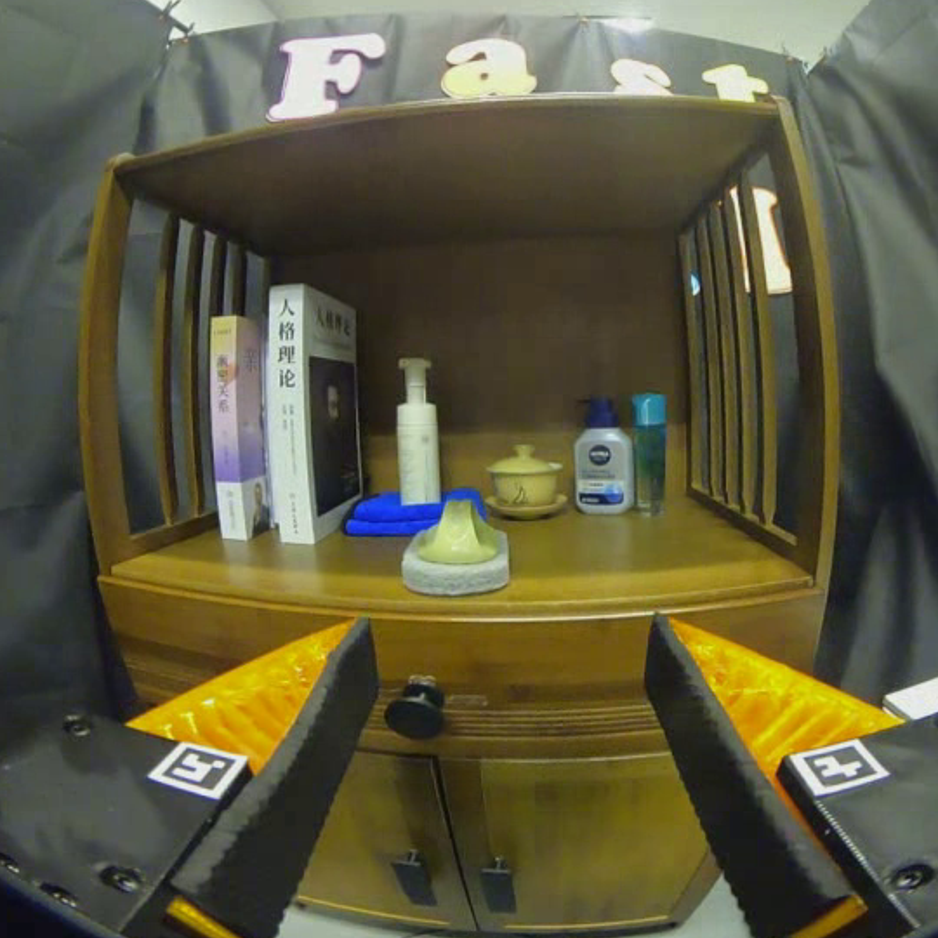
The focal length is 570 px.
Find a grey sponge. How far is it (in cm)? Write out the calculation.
Pixel: (433, 577)
Endpoints: (401, 572), (507, 562)
Size in the image = √((507 - 401)² + (572 - 562)²) = 106 px
True size ≈ 7.1 cm
Distance = focal length × true size / size in the image = 570 × 7.1 / 106 = 38.2 cm
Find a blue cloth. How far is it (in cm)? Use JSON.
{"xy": [388, 516], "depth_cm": 53.0}
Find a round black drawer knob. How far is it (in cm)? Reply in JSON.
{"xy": [417, 707], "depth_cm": 28.9}
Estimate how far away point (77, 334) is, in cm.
79.1
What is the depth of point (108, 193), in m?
0.346
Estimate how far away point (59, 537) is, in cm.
68.7
